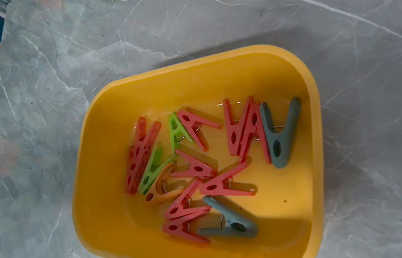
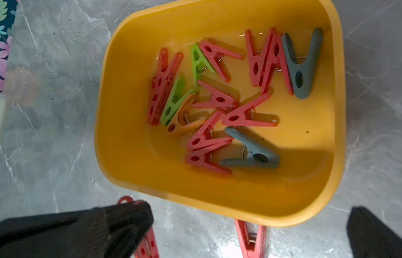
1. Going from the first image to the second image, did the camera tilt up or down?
down
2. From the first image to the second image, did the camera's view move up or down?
down
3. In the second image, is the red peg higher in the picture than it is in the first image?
yes
